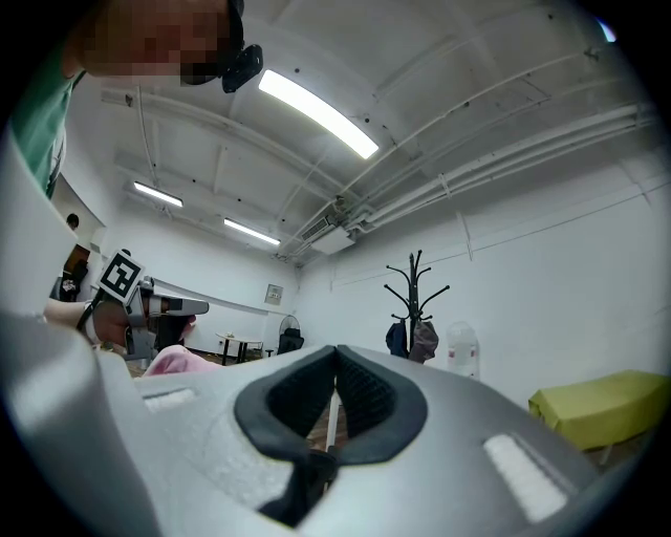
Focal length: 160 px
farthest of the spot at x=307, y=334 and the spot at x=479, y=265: spot at x=307, y=334
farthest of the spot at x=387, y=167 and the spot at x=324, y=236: spot at x=324, y=236
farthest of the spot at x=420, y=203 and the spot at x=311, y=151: spot at x=311, y=151
